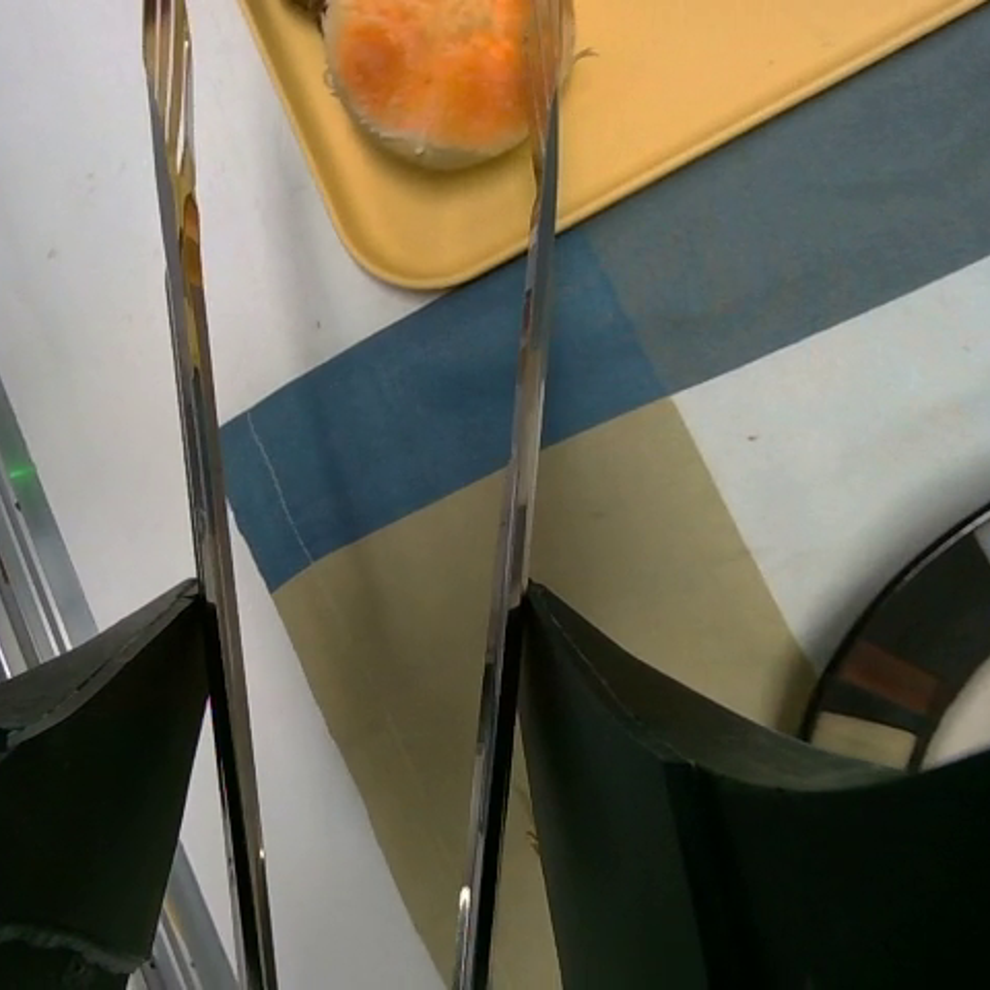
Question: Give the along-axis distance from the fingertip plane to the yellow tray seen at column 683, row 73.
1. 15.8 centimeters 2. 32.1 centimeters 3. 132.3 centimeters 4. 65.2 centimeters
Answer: 1. 15.8 centimeters

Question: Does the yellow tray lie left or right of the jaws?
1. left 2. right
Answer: 2. right

